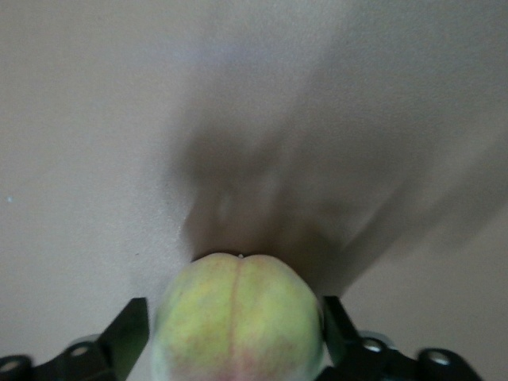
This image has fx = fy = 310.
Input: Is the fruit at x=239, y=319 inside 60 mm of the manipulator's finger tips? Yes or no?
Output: yes
